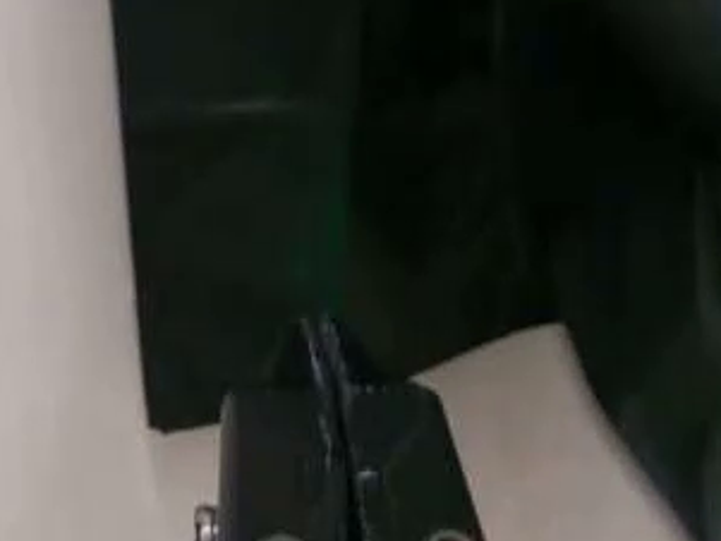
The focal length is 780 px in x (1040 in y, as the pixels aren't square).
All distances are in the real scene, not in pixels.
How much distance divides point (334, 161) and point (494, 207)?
9.1 centimetres

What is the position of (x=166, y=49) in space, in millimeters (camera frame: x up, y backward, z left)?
(66, -306, 77)

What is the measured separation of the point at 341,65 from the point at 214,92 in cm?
5.5

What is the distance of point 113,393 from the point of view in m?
0.38

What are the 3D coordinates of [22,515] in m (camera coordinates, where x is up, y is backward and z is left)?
(-0.097, -0.381, 0.178)

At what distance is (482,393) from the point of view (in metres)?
0.50

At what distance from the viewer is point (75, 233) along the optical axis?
35.2 cm

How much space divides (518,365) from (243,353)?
207mm

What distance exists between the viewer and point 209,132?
12.68 inches

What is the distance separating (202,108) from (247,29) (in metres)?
0.03

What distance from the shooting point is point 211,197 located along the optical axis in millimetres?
331

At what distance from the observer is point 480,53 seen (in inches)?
14.32

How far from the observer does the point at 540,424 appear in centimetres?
52.7

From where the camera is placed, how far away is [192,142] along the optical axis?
1.052 ft

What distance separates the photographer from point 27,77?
12.68 inches

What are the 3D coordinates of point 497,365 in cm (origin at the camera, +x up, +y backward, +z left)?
(-4.5, -49.3, -8.2)

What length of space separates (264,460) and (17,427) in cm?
30.3

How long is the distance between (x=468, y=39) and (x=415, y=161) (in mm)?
45
